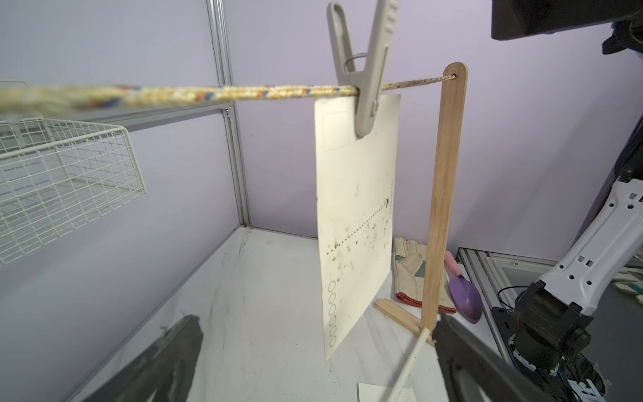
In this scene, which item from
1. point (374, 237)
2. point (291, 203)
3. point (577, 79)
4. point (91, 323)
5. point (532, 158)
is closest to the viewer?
point (374, 237)

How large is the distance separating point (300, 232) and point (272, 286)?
0.917 ft

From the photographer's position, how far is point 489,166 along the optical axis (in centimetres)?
62.4

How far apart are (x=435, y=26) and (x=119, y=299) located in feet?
2.834

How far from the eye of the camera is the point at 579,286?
35.9 centimetres

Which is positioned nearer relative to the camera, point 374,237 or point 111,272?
point 374,237

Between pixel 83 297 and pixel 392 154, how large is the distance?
549mm

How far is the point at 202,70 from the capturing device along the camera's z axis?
601 millimetres

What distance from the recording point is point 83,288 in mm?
408

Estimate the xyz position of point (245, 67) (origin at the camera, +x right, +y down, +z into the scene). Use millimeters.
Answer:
(-216, -356, 665)

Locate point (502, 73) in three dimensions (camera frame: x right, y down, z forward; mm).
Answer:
(417, -274, 536)

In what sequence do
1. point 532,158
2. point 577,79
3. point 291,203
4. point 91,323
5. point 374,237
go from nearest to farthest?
1. point 374,237
2. point 91,323
3. point 577,79
4. point 532,158
5. point 291,203

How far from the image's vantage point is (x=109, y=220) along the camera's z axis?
43.5cm

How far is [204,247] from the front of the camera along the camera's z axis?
698 mm

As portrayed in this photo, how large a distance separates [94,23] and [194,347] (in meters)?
0.524

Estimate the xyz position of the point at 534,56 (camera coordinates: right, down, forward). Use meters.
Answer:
(0.468, -0.297, 0.510)

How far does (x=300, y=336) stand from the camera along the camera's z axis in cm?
48.6

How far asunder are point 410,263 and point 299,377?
1.271ft

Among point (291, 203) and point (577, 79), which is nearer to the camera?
point (577, 79)

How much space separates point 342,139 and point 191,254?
658mm

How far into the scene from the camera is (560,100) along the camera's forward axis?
53.1 cm

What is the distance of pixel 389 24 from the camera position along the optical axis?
111 millimetres
